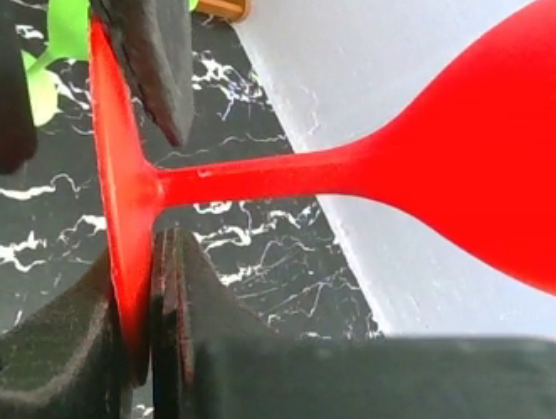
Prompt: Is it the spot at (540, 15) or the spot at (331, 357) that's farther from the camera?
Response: The spot at (540, 15).

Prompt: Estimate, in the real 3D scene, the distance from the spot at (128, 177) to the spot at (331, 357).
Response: 8.4 cm.

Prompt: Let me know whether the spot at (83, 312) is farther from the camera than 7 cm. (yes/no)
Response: Yes.

